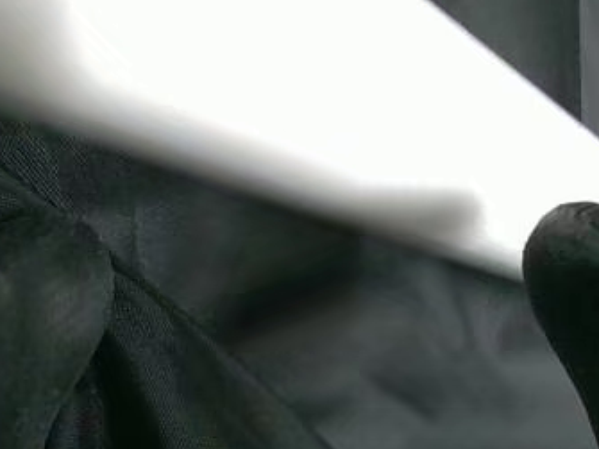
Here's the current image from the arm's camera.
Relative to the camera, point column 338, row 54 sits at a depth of 9.8 cm.
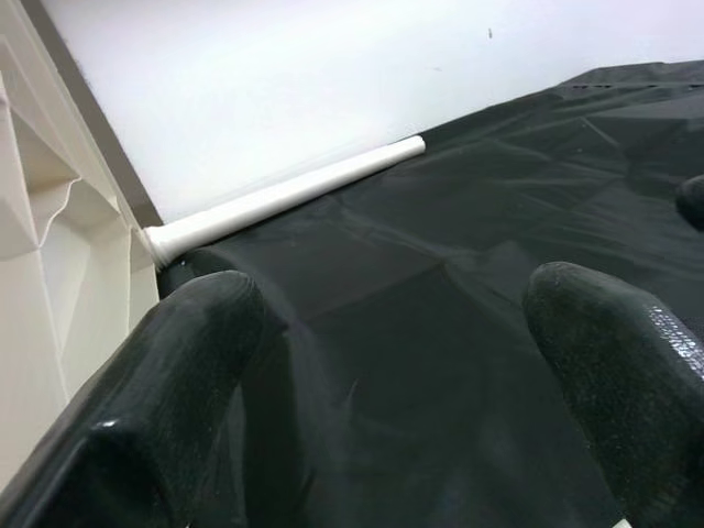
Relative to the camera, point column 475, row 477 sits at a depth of 19.2 cm.
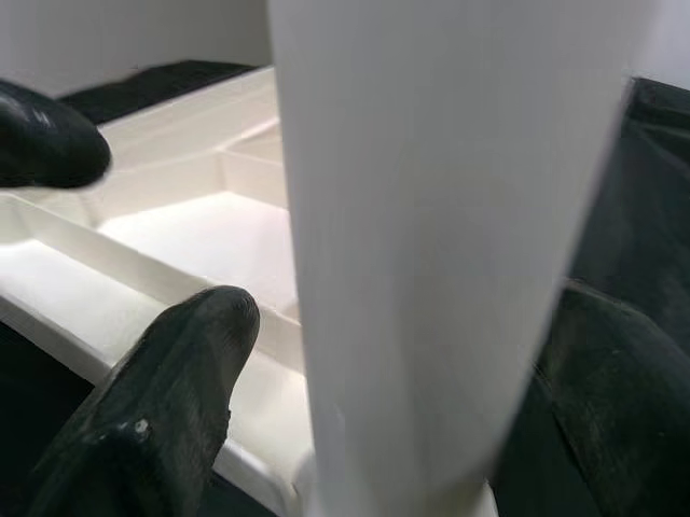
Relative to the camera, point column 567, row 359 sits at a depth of 7.5 cm.
